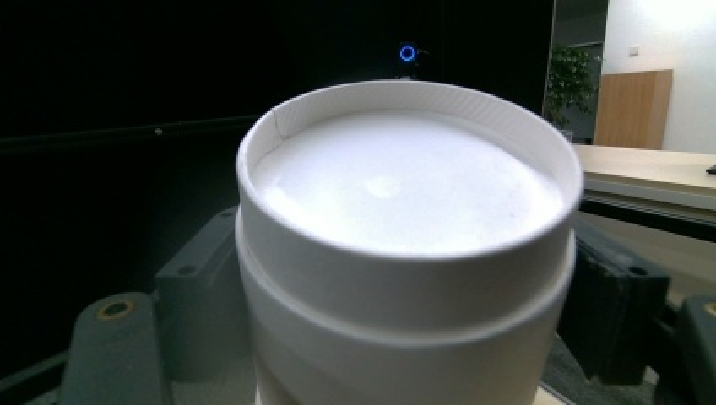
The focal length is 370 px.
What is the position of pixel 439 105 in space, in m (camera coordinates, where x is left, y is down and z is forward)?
(-0.022, -0.026, 0.099)

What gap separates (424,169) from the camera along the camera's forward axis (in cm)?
8.1

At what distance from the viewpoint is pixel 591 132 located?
399.7 centimetres

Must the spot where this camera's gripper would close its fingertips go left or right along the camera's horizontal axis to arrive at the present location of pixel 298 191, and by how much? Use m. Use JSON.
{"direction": "left", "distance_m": 0.021}

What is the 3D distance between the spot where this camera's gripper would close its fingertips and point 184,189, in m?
0.842

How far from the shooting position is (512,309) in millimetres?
61

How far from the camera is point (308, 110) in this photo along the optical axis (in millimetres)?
92

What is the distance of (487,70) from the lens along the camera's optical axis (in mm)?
1103

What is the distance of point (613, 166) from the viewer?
1435 millimetres

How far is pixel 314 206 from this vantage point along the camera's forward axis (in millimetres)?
72

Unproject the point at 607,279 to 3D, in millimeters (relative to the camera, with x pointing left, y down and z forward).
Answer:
(-50, 15, 72)

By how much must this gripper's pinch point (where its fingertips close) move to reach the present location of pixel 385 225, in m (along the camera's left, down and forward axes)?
(0.003, -0.002, -0.044)

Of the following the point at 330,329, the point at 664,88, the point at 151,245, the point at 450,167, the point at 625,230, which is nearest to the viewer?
the point at 330,329

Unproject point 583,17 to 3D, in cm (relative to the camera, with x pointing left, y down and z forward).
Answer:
(-275.2, -224.6, 442.8)

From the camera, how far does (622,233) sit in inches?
52.55

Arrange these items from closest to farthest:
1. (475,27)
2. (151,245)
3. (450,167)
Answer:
(450,167) < (151,245) < (475,27)

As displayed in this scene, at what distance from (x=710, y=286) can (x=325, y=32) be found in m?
1.393

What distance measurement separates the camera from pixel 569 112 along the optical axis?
4.119 meters

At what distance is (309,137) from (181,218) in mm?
864

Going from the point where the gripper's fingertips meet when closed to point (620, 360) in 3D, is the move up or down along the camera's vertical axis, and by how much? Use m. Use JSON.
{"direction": "down", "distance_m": 0.026}

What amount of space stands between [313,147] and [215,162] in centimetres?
85.9

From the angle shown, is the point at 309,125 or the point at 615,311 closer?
the point at 615,311

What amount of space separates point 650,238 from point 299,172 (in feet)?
5.164

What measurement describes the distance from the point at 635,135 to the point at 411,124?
4.615 m

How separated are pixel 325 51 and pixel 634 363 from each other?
1031mm

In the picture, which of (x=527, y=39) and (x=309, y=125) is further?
(x=527, y=39)

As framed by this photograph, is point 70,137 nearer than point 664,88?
Yes
